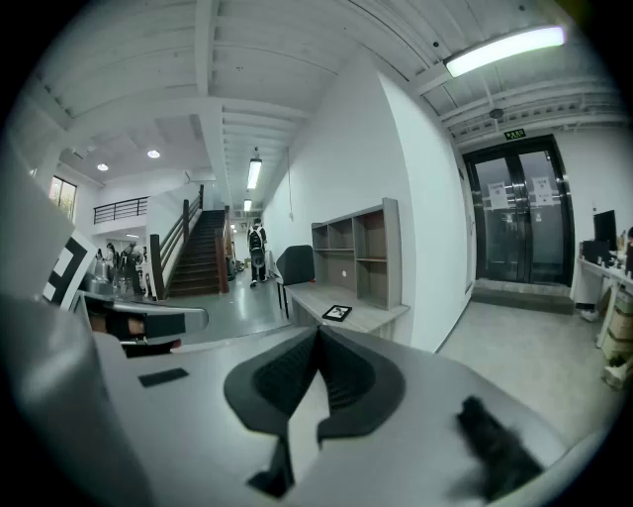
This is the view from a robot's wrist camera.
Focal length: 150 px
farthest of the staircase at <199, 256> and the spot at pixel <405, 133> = staircase at <199, 256>
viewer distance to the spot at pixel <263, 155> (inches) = 96.7
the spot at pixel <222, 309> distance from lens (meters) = 1.917
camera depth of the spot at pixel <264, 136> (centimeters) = 194.7
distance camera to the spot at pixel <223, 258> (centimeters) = 263.6
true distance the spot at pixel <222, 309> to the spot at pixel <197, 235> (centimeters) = 291.6
